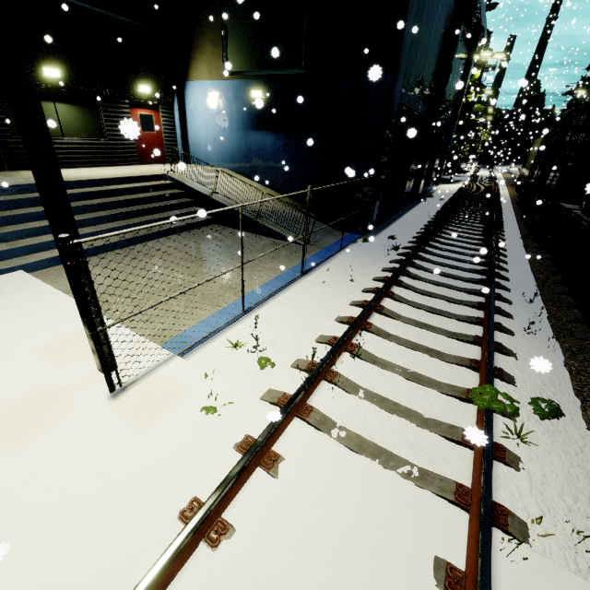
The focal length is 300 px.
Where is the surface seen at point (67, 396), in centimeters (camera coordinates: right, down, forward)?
(-280, 126, 364)

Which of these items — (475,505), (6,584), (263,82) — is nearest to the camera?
(6,584)

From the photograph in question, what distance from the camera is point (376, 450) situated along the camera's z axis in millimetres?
3324

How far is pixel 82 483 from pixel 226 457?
1.32m

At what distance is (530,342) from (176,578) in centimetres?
633

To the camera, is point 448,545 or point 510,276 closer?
point 448,545

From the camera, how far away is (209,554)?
2.38 metres

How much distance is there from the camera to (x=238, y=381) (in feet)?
13.9

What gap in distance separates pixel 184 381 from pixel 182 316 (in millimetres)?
1877

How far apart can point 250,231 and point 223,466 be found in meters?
8.56

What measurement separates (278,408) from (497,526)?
2.39m

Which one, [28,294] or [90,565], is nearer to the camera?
[90,565]

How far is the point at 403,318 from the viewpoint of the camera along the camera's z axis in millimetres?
5840

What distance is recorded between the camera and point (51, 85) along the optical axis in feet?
32.8

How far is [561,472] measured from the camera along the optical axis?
129 inches

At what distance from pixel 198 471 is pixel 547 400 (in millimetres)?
4570

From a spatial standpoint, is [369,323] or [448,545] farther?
[369,323]

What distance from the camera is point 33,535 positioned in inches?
95.3

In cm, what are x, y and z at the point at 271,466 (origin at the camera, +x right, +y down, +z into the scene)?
(-24, 174, 300)

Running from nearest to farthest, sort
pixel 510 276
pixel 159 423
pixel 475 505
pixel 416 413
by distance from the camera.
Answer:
pixel 475 505 → pixel 159 423 → pixel 416 413 → pixel 510 276

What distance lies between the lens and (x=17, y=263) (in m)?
6.60

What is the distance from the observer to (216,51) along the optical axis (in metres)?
12.3

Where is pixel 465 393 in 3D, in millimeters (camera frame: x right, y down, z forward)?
(2360, 1362, 4094)
